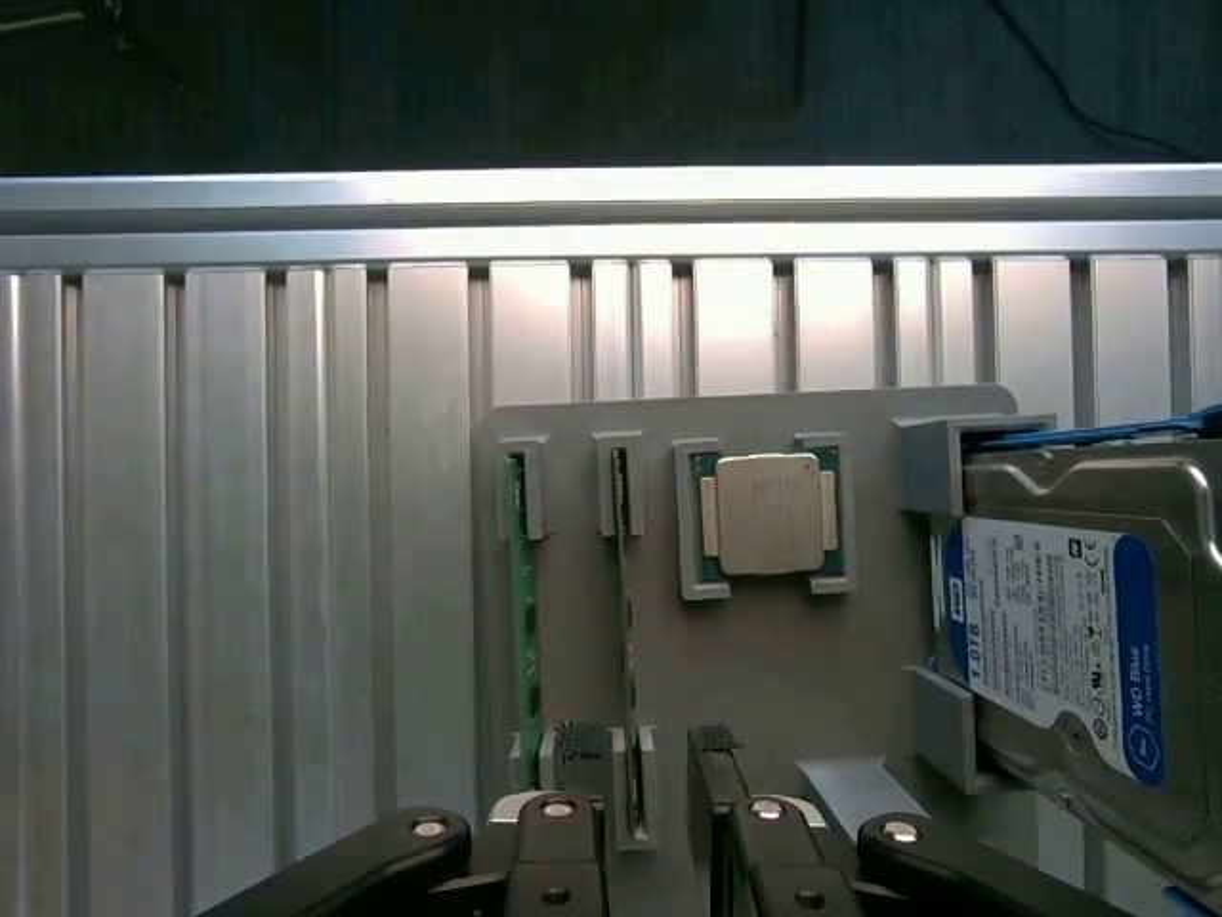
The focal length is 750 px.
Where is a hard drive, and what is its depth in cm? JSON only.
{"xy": [1079, 568], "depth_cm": 19.5}
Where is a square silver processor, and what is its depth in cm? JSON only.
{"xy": [770, 495], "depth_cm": 27.3}
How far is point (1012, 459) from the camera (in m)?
0.226
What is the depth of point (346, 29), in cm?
112.9
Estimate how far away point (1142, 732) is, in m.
0.175
